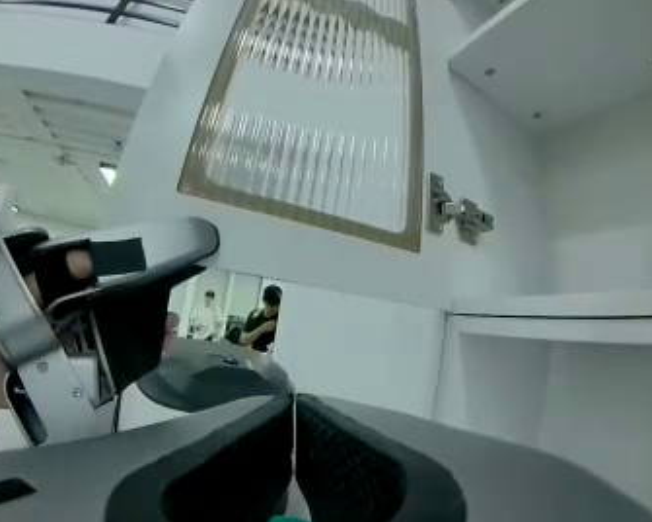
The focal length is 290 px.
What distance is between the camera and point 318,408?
0.096 meters

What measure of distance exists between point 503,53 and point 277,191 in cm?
34.1

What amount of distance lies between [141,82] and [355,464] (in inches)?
78.10

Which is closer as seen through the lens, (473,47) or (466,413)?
(466,413)

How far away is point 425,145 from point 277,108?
0.513ft

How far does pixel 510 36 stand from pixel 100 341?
0.497 m

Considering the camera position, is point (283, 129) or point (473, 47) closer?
point (283, 129)

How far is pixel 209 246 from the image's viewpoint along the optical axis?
0.585 ft

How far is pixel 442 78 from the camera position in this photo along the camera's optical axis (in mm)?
322

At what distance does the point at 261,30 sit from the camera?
0.228 m

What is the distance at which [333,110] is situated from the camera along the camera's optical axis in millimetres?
247

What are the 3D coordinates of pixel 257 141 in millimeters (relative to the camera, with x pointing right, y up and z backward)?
(-52, 93, -213)

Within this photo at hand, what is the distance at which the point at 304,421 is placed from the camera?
99mm

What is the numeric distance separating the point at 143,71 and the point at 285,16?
1746 millimetres

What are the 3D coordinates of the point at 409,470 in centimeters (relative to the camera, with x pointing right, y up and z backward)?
(2.0, -4.9, -6.0)

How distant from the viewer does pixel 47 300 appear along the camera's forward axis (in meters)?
0.119

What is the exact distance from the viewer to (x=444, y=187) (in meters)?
0.291

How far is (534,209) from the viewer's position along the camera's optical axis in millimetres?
377

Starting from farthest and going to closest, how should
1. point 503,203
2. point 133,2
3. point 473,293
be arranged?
point 133,2, point 503,203, point 473,293

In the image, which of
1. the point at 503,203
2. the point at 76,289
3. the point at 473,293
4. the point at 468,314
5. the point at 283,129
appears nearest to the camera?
the point at 76,289

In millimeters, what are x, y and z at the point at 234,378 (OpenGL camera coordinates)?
(-237, -312, -722)

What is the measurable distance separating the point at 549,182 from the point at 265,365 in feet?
2.738

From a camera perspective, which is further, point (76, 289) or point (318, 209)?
point (318, 209)
